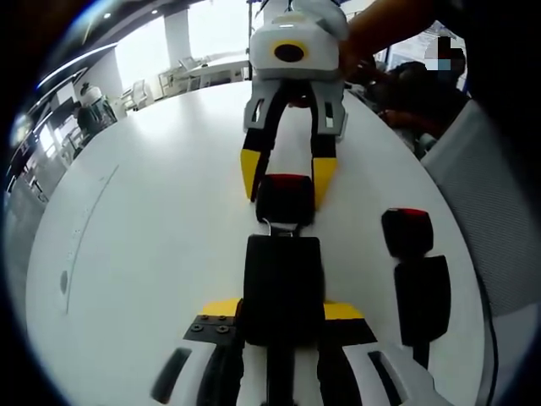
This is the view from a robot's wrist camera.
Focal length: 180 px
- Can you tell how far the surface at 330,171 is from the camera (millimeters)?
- The surface at 330,171 sits about 148 millimeters away.
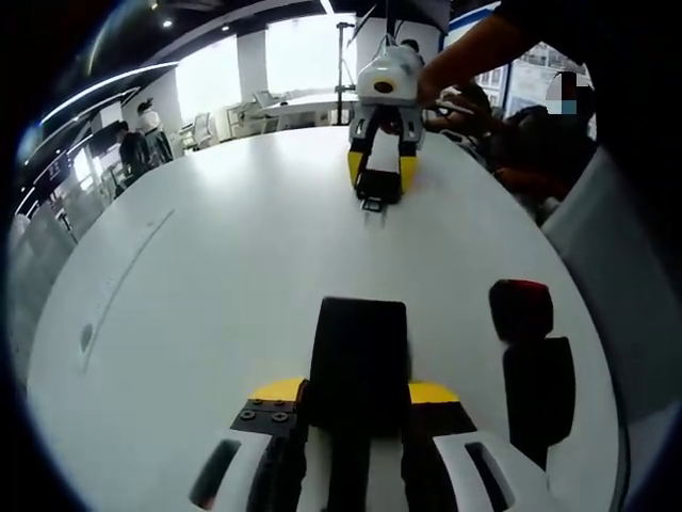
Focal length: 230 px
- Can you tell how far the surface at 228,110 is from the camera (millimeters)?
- The surface at 228,110 sits about 2709 millimeters away.
